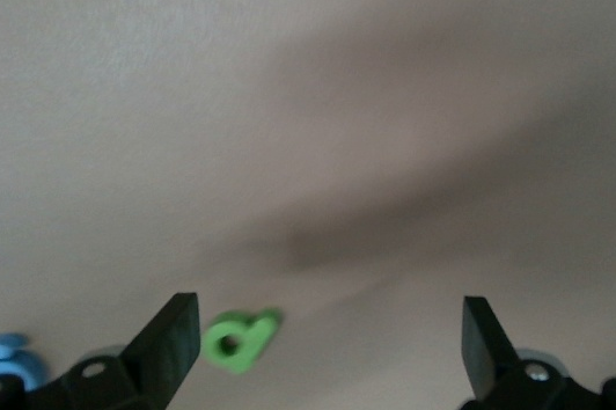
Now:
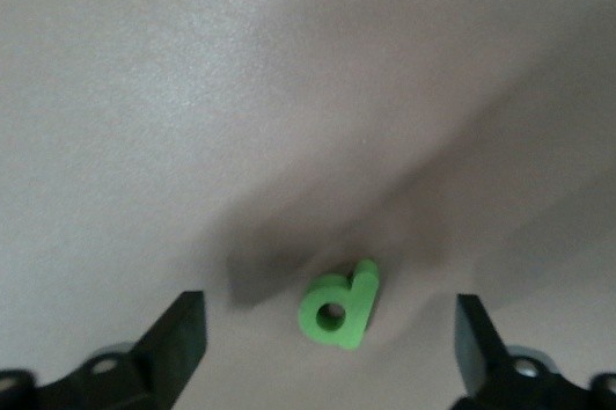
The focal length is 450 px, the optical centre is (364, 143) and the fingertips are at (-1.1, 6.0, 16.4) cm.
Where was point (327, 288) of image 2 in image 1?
[233, 323]
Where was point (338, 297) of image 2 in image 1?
[239, 332]
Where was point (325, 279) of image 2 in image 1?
[234, 315]
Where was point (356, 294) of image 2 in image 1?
[254, 334]
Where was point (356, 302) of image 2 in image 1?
[252, 339]
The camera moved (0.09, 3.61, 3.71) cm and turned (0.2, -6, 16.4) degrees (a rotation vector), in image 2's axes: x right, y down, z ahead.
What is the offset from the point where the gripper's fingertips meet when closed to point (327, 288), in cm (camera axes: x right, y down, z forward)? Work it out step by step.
In image 1: (233, 323)
Lens distortion: small
With the camera's turn undone = (233, 323) rotated by (-0.2, 6, -16.4) degrees = (337, 344)
Shift in y = 344 - 288 = 56 px
Pixels from centre = 344 - 143 = 201 px
Depth = (focal length * move down - pixels from centre * move ahead) / shift = (450 * 3.61 - 201 * 3.71) / 56 = (1624.5 - 745.71) / 56 = 878.79 / 56 = 15.7 cm
Right of the camera = (x - centre x) * depth / focal length = (327 - 364) * 15.7 / 450 = -1.3 cm
Down from the camera = (y - centre y) * depth / focal length = (288 - 143) * 15.7 / 450 = 5.1 cm
Offset = (right, down, depth) - fingertips = (-1.3, 5.1, 15.7) - (-1.1, 6.0, 16.4) = (-0.2, -0.9, -0.7) cm
Between the fingers? yes
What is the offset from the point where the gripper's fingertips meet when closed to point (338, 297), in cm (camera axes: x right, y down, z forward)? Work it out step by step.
In image 1: (239, 332)
Lens distortion: small
With the camera's turn undone = (239, 332) rotated by (-0.2, 6, -16.4) degrees = (345, 351)
Shift in y = 351 - 297 = 54 px
Pixels from centre = 351 - 143 = 208 px
Depth = (focal length * move down - pixels from centre * move ahead) / shift = (450 * 3.61 - 208 * 3.71) / 54 = (1624.5 - 771.68) / 54 = 852.82 / 54 = 15.8 cm
Right of the camera = (x - centre x) * depth / focal length = (338 - 364) * 15.8 / 450 = -0.9 cm
Down from the camera = (y - centre y) * depth / focal length = (297 - 143) * 15.8 / 450 = 5.4 cm
Offset = (right, down, depth) - fingertips = (-0.9, 5.4, 15.8) - (-1.1, 6.0, 16.4) = (0.2, -0.6, -0.6) cm
Between the fingers? yes
